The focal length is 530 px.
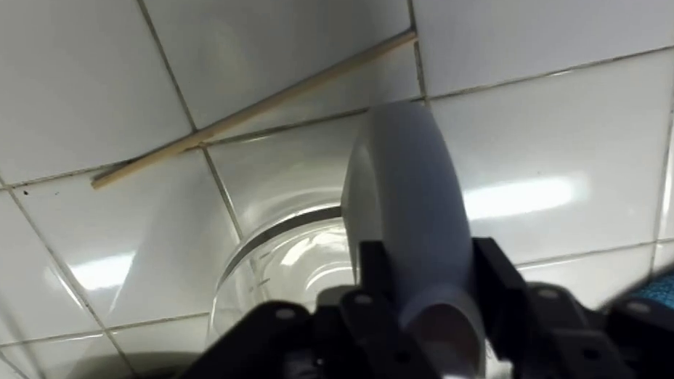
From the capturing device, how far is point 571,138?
25.8 centimetres

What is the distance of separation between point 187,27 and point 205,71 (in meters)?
0.021

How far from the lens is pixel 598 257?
29.9cm

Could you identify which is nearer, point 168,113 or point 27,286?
point 168,113

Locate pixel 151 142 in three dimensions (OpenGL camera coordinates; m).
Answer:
(-0.092, 0.023, -0.265)

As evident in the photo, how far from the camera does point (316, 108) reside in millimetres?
252

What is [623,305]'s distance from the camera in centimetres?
12.2

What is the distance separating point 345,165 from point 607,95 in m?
0.125

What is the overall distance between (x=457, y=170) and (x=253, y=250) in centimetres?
11.8

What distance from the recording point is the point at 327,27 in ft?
0.758

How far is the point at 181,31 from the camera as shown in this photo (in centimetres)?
23.4

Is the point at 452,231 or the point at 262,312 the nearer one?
the point at 262,312

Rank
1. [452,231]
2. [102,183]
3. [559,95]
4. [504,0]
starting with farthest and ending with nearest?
[102,183] → [559,95] → [504,0] → [452,231]

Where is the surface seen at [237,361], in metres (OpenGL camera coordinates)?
(-0.019, -0.033, -0.101)

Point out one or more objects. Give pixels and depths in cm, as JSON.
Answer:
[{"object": "thin wooden stick", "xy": [256, 112], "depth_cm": 25.4}]

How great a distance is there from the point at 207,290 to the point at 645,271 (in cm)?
25.5

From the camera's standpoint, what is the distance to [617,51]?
0.234 m

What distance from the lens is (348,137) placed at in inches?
10.27
